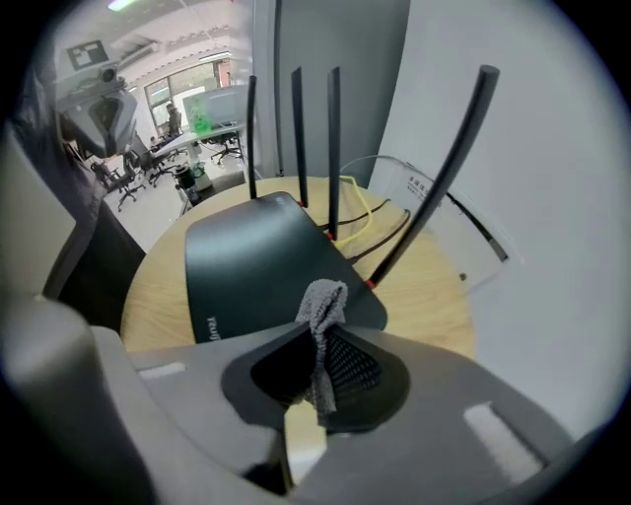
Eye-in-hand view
Compared with the spot at pixel <385, 206>, is the spot at pixel <436, 214> closer to the camera?
Answer:
yes
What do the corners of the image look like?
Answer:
Dark, from the fisheye lens
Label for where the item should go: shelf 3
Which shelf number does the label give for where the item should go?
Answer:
The label says the item should go on shelf 3.
The spot at pixel <319, 123> and the spot at pixel <441, 194>: which is further from the camera? Reply in plain English.
Answer:
The spot at pixel <319, 123> is further away.
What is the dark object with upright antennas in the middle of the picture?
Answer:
A Wi-Fi router
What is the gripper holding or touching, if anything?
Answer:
A small grey cloth
Ranking the spot at pixel <425, 140> and the point @ <323, 309> by distance from the camera, which comes out farther? Reply in plain English.
Answer:
The more distant is the spot at pixel <425, 140>.
Let me know the depth of the spot at pixel <240, 247>. Reply in plain English.
Answer:
Looks like 168 mm.
